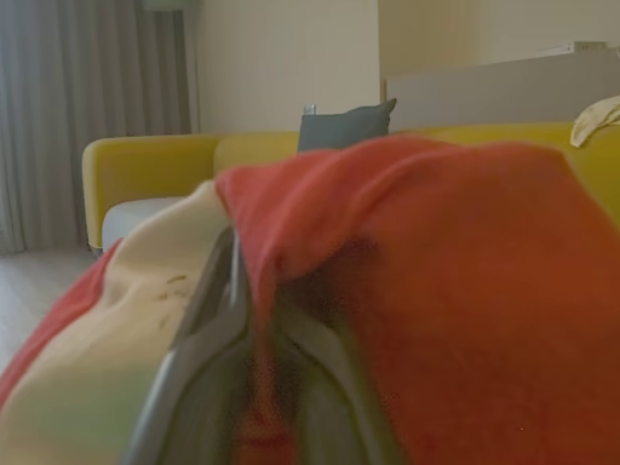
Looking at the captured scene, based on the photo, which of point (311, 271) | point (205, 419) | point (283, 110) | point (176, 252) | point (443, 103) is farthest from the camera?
point (283, 110)

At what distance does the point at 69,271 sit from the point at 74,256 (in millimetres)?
331

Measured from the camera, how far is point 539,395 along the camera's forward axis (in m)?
0.099

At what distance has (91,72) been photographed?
3.346m

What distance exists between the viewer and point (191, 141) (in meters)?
2.838

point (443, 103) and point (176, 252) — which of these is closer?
point (176, 252)

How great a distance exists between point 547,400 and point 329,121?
1.996 meters

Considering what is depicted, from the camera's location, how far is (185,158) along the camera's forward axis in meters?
2.836

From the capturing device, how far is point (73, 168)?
131.96 inches

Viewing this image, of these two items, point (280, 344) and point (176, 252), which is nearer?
point (280, 344)

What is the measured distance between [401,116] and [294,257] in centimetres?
214.6

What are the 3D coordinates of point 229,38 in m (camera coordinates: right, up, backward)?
(-0.464, 1.101, -3.249)

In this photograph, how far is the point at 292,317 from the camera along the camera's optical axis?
8.6 cm

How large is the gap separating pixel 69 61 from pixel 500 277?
361.9 cm

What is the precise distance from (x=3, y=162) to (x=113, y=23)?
3.374 ft

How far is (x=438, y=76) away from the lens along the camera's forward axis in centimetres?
201.1

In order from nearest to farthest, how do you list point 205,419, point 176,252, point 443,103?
point 205,419, point 176,252, point 443,103

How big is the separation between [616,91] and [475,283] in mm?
1705

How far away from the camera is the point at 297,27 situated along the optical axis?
2.724 metres

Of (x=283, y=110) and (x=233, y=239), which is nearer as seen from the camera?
(x=233, y=239)

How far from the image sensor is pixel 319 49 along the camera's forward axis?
2613mm

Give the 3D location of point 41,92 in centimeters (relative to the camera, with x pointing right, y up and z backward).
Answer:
(-153.0, 79.0, -321.8)

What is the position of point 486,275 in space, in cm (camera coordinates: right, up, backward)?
(2.8, -0.7, -9.6)
